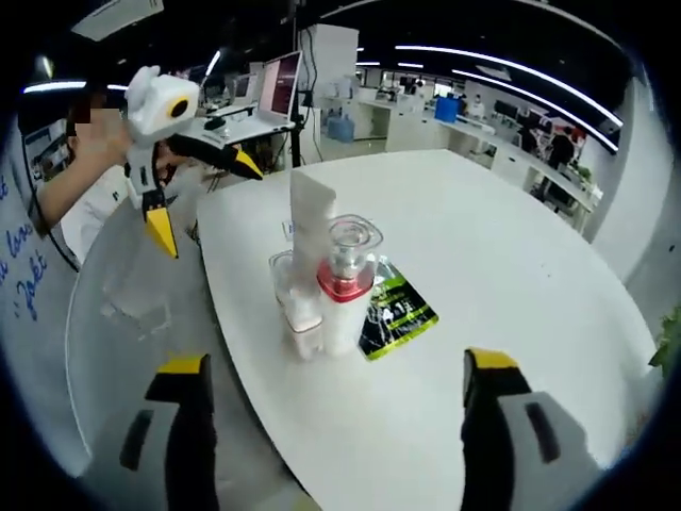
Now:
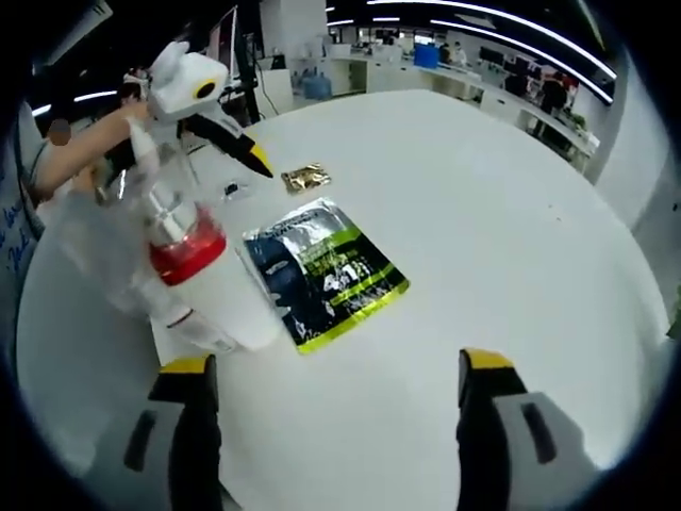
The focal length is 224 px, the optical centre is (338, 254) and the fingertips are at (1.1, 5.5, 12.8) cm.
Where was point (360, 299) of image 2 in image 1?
[406, 327]
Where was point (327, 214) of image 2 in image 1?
[380, 264]
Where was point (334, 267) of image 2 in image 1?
[389, 303]
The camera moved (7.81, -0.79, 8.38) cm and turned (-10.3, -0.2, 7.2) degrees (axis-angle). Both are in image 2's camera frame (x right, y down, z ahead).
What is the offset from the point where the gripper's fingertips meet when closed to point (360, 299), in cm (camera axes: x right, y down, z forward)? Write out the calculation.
Same point in image 1: (406, 327)
Lens distortion: too large to triangulate
Estimated depth ≈ 19.6 cm
Right of the camera = (x − centre x) × depth ÷ focal length = (360 − 338) × 19.6 ÷ 224 = 1.9 cm
Down from the camera = (y − centre y) × depth ÷ focal length = (299 − 254) × 19.6 ÷ 224 = 3.9 cm
From the fingertips = (right, down, depth) − fingertips = (1.9, 3.9, 19.6) − (1.1, 5.5, 12.8) = (0.8, -1.6, 6.8) cm
Between the fingers? no
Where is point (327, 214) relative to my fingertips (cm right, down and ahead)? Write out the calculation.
Same point in image 1: (380, 264)
Lens distortion: small
With the camera's turn undone = (380, 264) rotated by (10.3, 0.2, -7.2) degrees = (380, 218)
Shift in x = 380 − 327 = 53 px
Pixels from centre = 380 − 338 = 42 px
Depth = (focal length × move right − pixels from centre × move ahead) ÷ shift = (224 × 7.81 − 42 × 8.38) ÷ 53 = (1749.44 − 351.96) ÷ 53 = 1397.48 ÷ 53 = 26.4 cm
Right of the camera = (x − centre x) × depth ÷ focal length = (327 − 338) × 26.4 ÷ 224 = -1.3 cm
Down from the camera = (y − centre y) × depth ÷ focal length = (214 − 254) × 26.4 ÷ 224 = -4.7 cm
From the fingertips = (right, down, depth) − fingertips = (-1.3, -4.7, 26.4) − (1.1, 5.5, 12.8) = (-2.4, -10.2, 13.6) cm
Between the fingers? no
